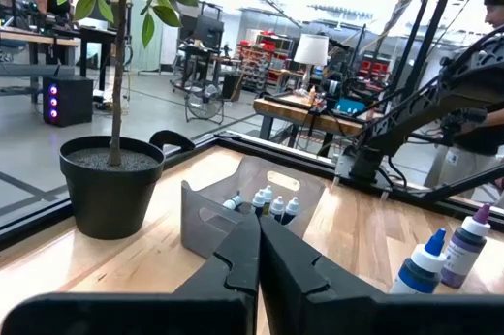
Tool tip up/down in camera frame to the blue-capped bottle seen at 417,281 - down
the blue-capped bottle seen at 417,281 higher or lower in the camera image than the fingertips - lower
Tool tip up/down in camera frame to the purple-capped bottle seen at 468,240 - down
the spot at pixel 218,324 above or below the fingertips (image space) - below
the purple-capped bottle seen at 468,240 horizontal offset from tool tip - right: 30 centimetres
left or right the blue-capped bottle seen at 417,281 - right
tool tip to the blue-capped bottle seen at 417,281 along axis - 16 centimetres
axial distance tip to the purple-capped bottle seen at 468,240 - 26 centimetres
